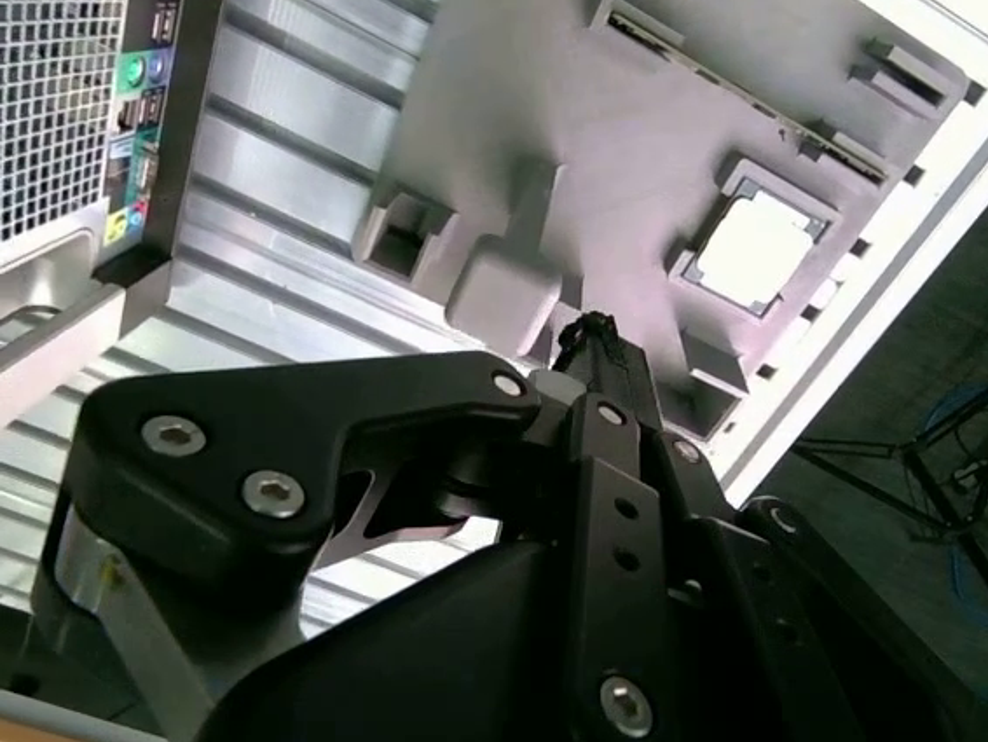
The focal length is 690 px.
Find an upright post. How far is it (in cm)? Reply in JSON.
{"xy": [507, 292], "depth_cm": 20.6}
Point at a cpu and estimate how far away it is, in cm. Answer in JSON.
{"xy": [754, 252], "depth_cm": 32.4}
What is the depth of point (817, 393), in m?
0.388
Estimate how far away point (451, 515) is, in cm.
11.4
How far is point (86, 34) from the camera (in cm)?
23.6
